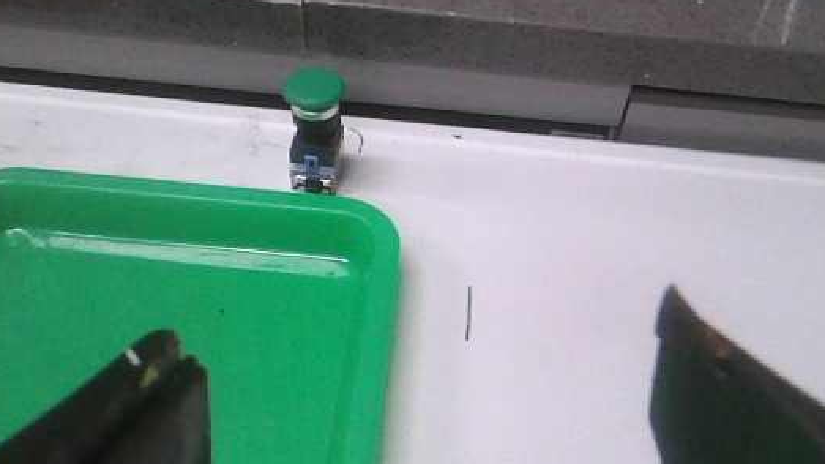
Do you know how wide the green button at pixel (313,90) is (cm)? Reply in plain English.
The real width of the green button at pixel (313,90) is roughly 3.8 cm.
